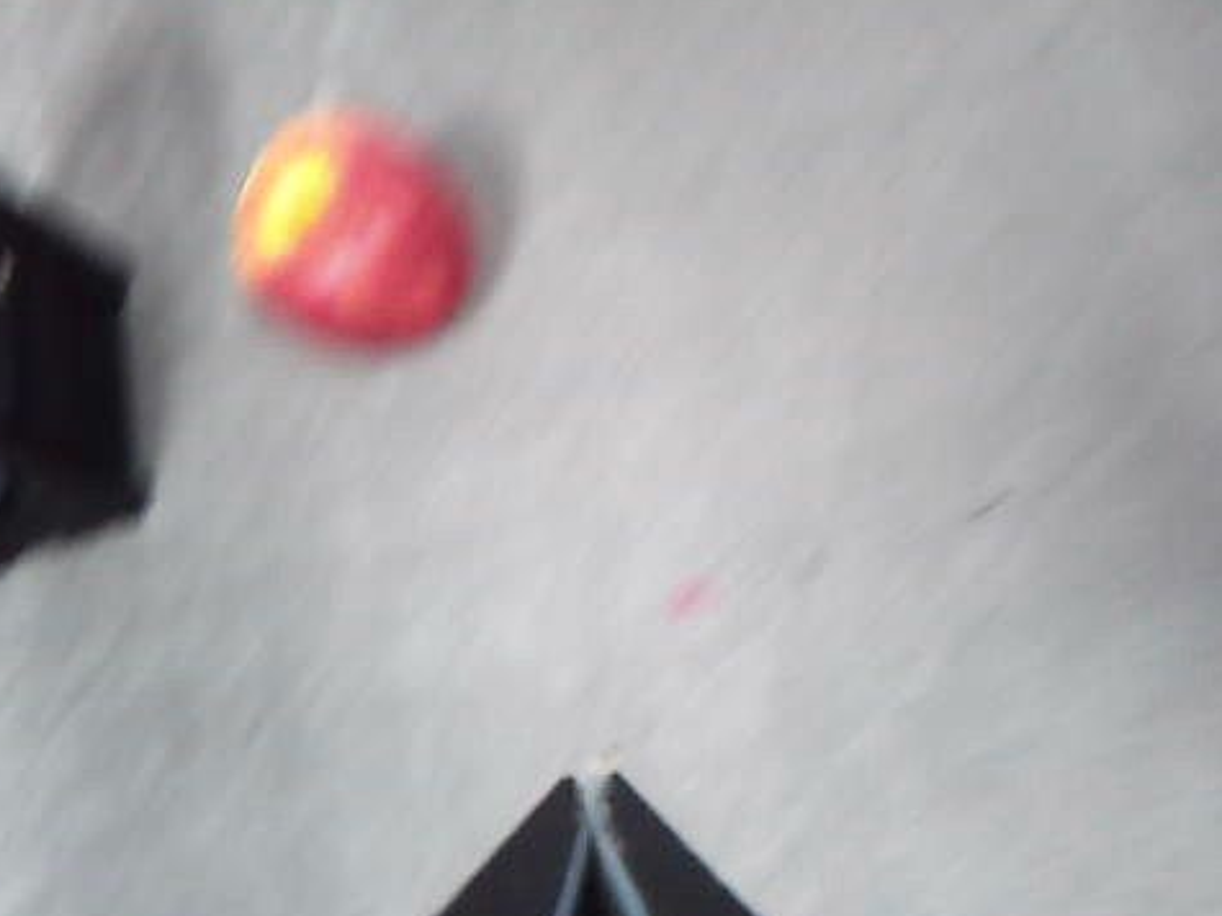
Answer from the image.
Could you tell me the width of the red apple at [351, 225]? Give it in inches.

3.1 inches

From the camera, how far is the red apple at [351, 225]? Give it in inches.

14.1 inches

